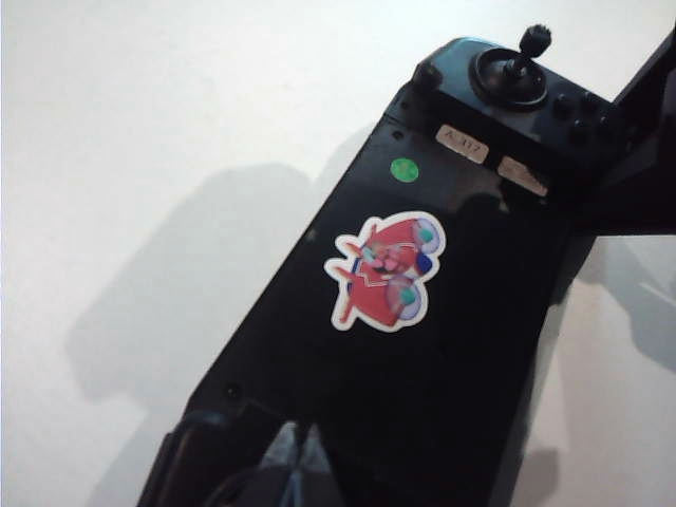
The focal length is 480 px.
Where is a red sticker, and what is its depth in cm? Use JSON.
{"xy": [386, 269], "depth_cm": 14.5}
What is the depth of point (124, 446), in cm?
13.6
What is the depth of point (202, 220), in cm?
17.0
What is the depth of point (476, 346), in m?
0.139
